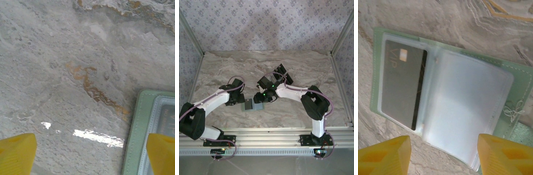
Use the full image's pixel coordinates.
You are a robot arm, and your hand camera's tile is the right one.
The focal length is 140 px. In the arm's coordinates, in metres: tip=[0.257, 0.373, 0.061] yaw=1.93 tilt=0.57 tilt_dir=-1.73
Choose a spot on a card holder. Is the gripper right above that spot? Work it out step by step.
Card holder: at (449, 102)
Where the gripper would land: (466, 119)
Gap right in the image ≈ -0.016 m
Gap up in the image ≈ 0.014 m
Image right, in the arm's axes = (cos(yaw), sin(yaw)) = (cos(1.93), sin(1.93)) = (-0.352, 0.936)
Image up, in the arm's axes = (-sin(yaw), cos(yaw)) = (-0.936, -0.352)
Move = gap right * image right + gap up * image up = -0.016 * (-0.352, 0.936) + 0.014 * (-0.936, -0.352) = (-0.007, -0.020) m
Target = tip + move = (0.257, 0.373) + (-0.007, -0.020) = (0.250, 0.353) m
Length of the move = sqrt((-0.007)^2 + (-0.020)^2) = 0.021 m
Lined up (within 0.02 m)? 0.021 >= 0.02, so no
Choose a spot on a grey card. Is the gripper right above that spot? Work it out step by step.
Grey card: at (400, 85)
Where the gripper would land: (466, 119)
Gap right in the image ≈ -0.078 m
Gap up in the image ≈ 0.025 m
Image right, in the arm's axes = (cos(yaw), sin(yaw)) = (cos(1.93), sin(1.93)) = (-0.352, 0.936)
Image up, in the arm's axes = (-sin(yaw), cos(yaw)) = (-0.936, -0.352)
Move = gap right * image right + gap up * image up = -0.078 * (-0.352, 0.936) + 0.025 * (-0.936, -0.352) = (0.004, -0.082) m
Target = tip + move = (0.257, 0.373) + (0.004, -0.082) = (0.261, 0.291) m
Length of the move = sqrt(0.004^2 + (-0.082)^2) = 0.082 m
Lined up (within 0.02 m)? 0.082 >= 0.02, so no
